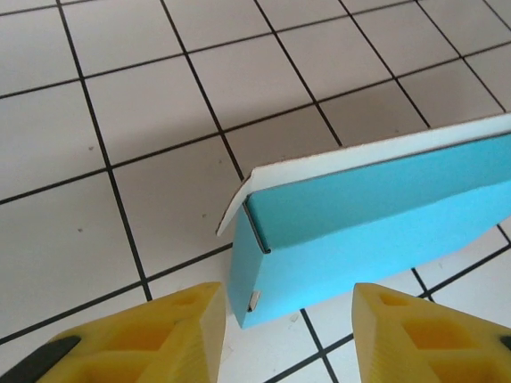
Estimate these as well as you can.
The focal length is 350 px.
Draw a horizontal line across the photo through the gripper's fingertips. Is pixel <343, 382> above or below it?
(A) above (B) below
(B)
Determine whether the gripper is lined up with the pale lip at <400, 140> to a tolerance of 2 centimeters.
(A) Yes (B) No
(B)
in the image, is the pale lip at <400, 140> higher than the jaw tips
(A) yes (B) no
(A)
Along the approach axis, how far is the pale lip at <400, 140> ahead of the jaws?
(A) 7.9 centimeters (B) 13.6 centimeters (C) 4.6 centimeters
(A)
